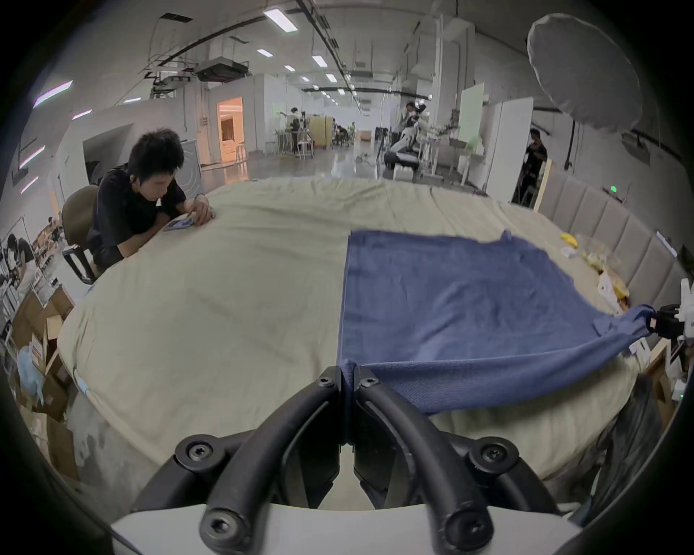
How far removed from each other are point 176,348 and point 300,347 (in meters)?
0.193

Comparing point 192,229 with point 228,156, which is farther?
point 228,156

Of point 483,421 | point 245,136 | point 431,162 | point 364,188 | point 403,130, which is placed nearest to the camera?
point 483,421

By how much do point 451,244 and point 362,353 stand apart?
0.366 metres

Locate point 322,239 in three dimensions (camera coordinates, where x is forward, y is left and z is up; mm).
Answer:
(459, 56, 88)

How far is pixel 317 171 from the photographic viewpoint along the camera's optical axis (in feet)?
12.063

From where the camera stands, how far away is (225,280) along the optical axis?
0.340m

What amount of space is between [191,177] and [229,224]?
85.92 inches

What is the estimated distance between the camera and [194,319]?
0.265 meters

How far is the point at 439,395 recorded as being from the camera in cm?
12.2

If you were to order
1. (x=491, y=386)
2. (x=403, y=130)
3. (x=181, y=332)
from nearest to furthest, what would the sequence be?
1. (x=491, y=386)
2. (x=181, y=332)
3. (x=403, y=130)

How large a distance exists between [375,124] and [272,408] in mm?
7287

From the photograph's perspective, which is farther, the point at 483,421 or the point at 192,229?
the point at 192,229

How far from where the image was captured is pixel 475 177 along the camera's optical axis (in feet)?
10.480

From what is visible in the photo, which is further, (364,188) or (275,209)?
(364,188)

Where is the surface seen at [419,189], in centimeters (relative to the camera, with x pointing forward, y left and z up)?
(86.6, -33.8, 41.5)

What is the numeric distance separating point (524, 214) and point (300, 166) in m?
4.372

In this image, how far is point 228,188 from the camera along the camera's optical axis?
88.4 cm

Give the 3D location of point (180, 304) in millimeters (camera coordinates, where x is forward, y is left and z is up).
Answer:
(286, 296, -47)

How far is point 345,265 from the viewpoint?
0.384 metres

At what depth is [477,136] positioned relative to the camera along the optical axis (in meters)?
2.594

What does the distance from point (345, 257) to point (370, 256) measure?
1.92 inches

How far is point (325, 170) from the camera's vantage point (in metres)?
3.693
